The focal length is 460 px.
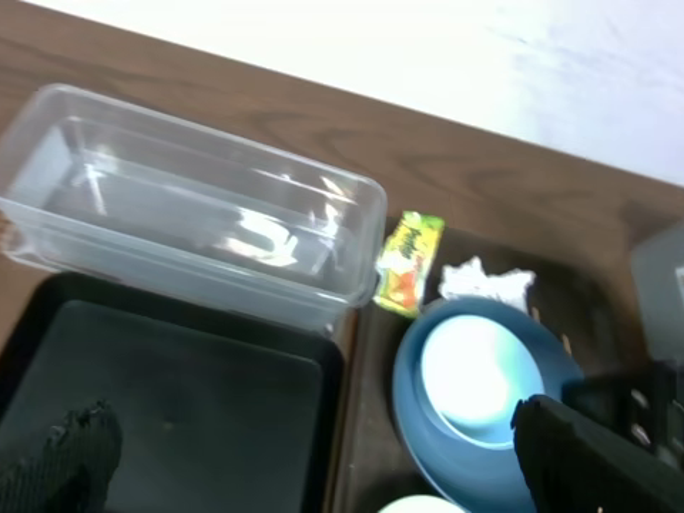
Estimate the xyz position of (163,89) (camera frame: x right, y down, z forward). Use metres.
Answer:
(-0.220, -0.206, 0.555)

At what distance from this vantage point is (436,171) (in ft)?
2.006

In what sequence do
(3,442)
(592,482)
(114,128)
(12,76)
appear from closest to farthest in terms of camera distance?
(592,482) < (3,442) < (114,128) < (12,76)

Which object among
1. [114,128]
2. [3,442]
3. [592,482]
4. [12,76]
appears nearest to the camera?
[592,482]

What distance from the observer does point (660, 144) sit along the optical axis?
0.675m

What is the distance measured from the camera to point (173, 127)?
424 millimetres

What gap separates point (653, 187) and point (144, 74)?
29.12 inches

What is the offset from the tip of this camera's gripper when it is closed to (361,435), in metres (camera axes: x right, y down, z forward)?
(0.023, 0.127, 0.322)

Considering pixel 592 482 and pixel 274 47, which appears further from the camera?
pixel 274 47

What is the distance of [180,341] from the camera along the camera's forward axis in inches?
16.26

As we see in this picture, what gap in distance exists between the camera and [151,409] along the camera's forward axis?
0.378 meters

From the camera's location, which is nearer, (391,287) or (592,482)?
(592,482)

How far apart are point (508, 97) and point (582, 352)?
0.337m

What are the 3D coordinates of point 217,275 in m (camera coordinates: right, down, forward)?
(-0.101, 0.016, 0.368)

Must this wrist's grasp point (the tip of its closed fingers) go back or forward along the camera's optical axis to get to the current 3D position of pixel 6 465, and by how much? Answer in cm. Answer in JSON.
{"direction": "back", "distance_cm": 3.4}

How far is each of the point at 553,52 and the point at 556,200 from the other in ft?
0.624

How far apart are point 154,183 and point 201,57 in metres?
0.219

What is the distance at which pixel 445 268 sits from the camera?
520 millimetres

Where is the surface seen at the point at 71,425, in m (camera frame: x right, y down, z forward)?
(-0.046, 0.029, 0.075)

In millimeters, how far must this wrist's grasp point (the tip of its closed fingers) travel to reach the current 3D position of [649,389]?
263

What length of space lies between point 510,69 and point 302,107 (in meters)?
0.267

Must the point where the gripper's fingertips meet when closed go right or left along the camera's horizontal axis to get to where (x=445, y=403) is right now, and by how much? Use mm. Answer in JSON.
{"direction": "right", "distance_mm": 105}

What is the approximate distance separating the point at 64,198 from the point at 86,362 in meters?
0.171

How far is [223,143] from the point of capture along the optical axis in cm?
43.1

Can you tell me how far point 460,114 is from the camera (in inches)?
26.00

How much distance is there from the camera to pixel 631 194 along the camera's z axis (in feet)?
2.289

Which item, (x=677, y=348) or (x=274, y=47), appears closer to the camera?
(x=677, y=348)
